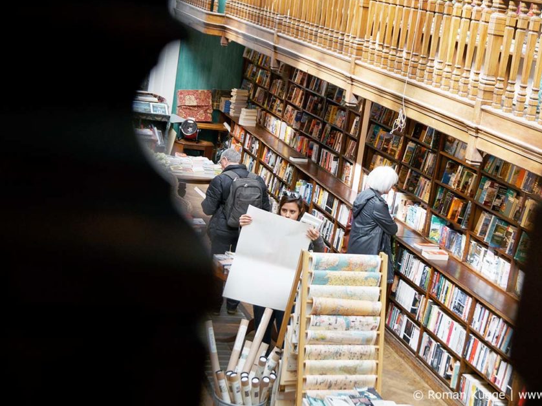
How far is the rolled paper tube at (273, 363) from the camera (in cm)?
491.8
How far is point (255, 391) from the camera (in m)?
4.562
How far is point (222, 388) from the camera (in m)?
4.488
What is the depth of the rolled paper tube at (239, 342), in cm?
482.8
